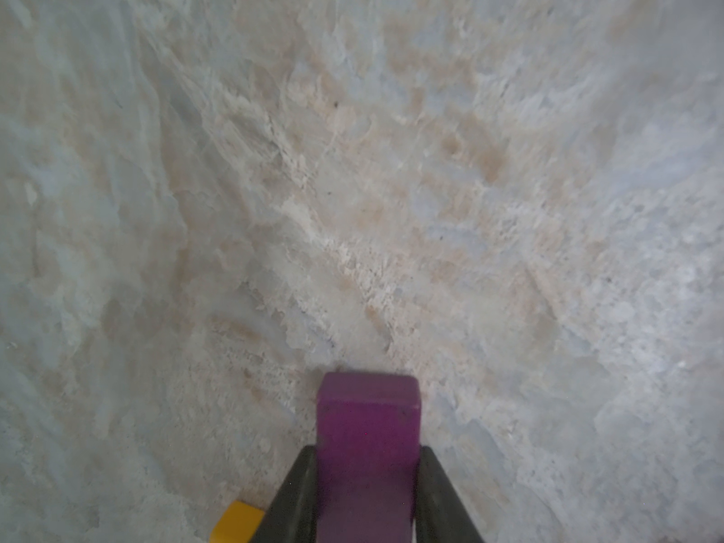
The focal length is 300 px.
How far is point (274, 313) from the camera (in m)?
0.097
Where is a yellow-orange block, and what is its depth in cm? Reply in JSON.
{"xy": [236, 525], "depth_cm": 10.9}
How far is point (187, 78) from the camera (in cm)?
8.7
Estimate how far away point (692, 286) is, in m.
0.074
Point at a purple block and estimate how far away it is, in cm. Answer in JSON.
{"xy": [369, 410], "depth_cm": 7.9}
